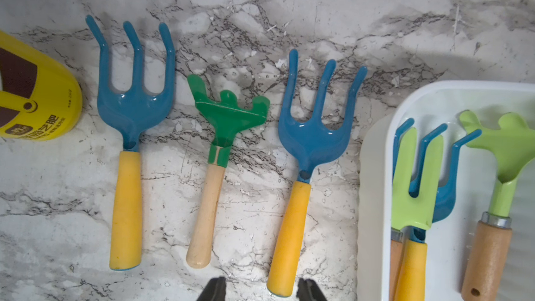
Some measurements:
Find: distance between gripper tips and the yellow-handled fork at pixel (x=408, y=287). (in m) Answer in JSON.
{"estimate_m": 0.179}
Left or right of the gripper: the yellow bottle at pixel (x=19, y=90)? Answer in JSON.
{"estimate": "left"}
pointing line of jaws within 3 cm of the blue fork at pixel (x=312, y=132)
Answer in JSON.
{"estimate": false}
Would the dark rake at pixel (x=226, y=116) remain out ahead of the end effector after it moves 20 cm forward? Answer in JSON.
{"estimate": false}
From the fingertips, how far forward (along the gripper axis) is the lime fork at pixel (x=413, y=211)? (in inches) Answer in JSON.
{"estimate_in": 3.9}
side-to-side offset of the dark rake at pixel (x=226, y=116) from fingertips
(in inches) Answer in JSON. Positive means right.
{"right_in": -1.3}
